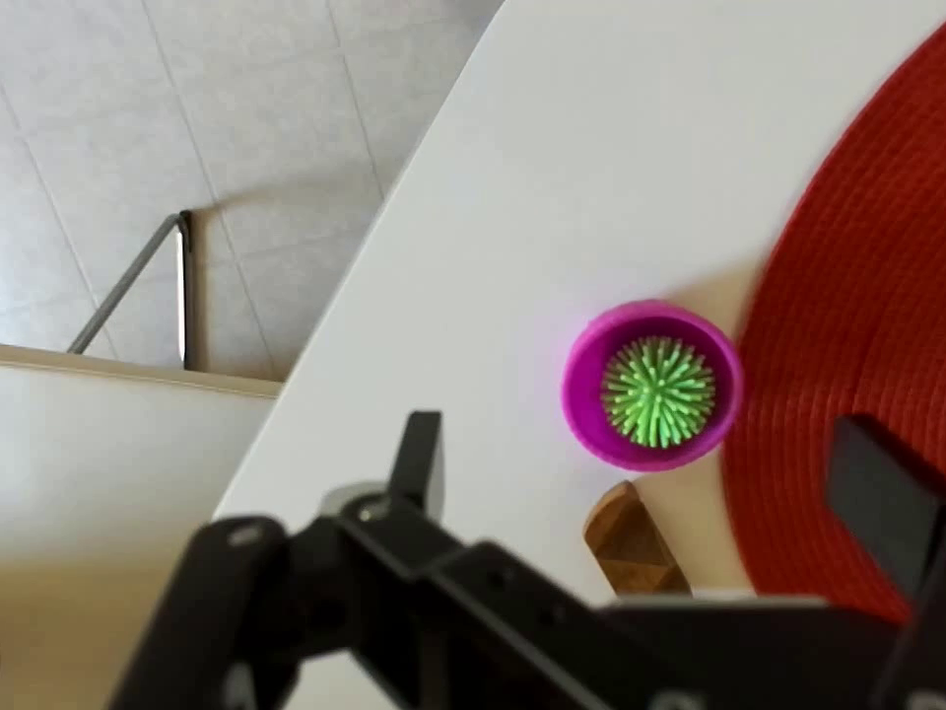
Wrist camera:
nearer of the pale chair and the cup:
cup
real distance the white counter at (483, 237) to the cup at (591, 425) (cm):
7.6
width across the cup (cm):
5.8
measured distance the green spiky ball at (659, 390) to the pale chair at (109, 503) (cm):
54.5
